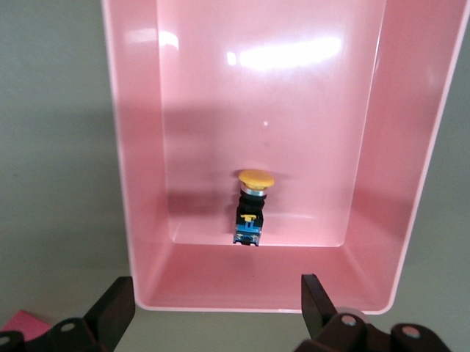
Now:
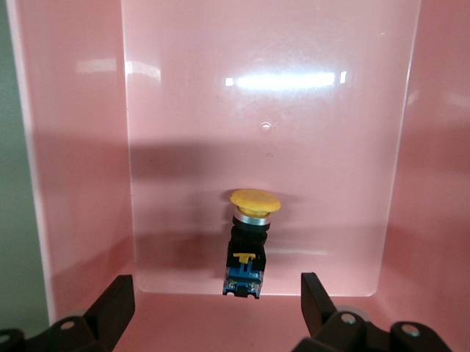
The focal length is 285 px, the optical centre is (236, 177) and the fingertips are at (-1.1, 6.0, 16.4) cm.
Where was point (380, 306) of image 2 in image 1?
[345, 253]
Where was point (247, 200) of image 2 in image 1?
[250, 178]
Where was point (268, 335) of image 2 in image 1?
[264, 269]
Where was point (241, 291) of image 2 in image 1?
[246, 241]
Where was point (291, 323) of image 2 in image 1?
[281, 263]
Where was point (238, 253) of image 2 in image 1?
[244, 214]
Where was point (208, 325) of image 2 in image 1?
[223, 263]
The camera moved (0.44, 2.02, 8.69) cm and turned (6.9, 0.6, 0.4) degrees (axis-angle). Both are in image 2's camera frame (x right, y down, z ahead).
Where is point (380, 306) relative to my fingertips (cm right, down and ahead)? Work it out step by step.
Match in image 1: (345, 253)
Lens distortion: small
Corrected for the turn = (345, 253) rotated by (-6.9, -0.6, -0.4) degrees = (347, 290)
Disparity in x = 347 − 380 = -33 px
Pixels from centre = 347 − 236 = 111 px
Depth = (focal length × move right − pixels from centre × move ahead) / disparity = (285 × 0.44 − 111 × 8.69) / (-33) = (125.4 − 964.59) / (-33) = -839.19 / (-33) = 25.4 cm
Right of the camera ≈ 12.9 cm
Down from the camera ≈ 11.8 cm
Offset = (right, down, depth) − fingertips = (12.9, 11.8, 25.4) − (-1.1, 6.0, 16.4) = (14.0, 5.8, 9.0) cm
If I closed now, would that point be between the fingertips? no
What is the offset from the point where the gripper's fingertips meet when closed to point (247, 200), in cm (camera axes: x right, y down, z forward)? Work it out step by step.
Match in image 1: (250, 178)
Lens distortion: small, but the shift is too small to rely on once the turn is undone
Depth ≈ 20.4 cm
Right of the camera = (x − centre x) × depth / focal length = (247 − 236) × 20.4 / 285 = 0.8 cm
Down from the camera = (y − centre y) × depth / focal length = (200 − 177) × 20.4 / 285 = 1.6 cm
Offset = (right, down, depth) − fingertips = (0.8, 1.6, 20.4) − (-1.1, 6.0, 16.4) = (1.9, -4.4, 4.0) cm
If I closed now, would that point be between the fingertips? no
